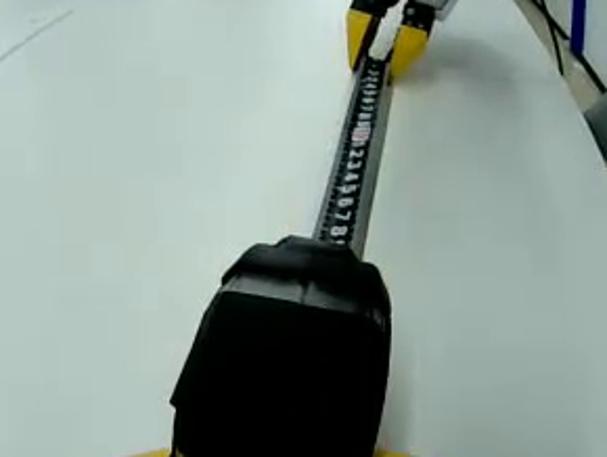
[request] How much farther off is the spot at (381, 32) than the spot at (377, 84) (mm)? Return JSON.
[reply] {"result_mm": 100}
[request] how far away is the spot at (457, 204) from the camera in this shot
[mm] Return JSON.
[reply] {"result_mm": 242}
[request] Is the spot at (264, 84) at a shallower depth than the spot at (212, 219)? Return JSON.
[reply] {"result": false}
